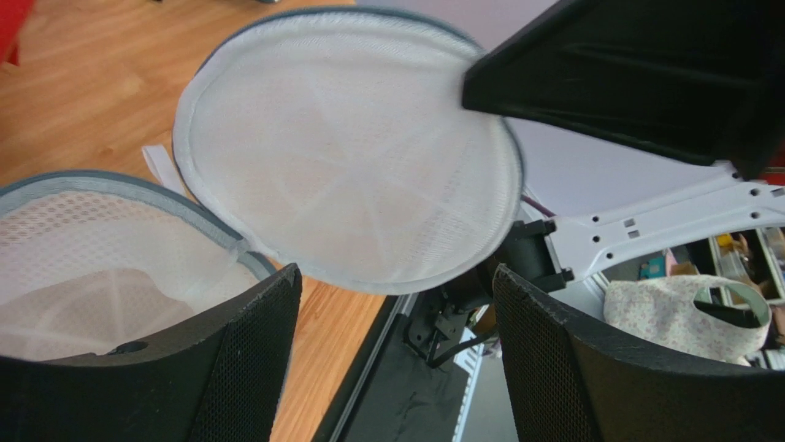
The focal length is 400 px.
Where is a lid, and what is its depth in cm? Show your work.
Position in the image: (336, 155)
Edge pixels: (176, 113), (522, 178)
Apparent size = sqrt((522 - 176)**2 + (178 - 113)**2) = 352 px
Physical size ~ 14.2 cm
Distance = focal length * physical size / apparent size = 400 * 14.2 / 352 = 16.1 cm
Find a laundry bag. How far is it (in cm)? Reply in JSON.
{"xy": [352, 178], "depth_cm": 17.5}
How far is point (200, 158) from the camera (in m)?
0.175
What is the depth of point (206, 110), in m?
0.156
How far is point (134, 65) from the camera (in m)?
0.324
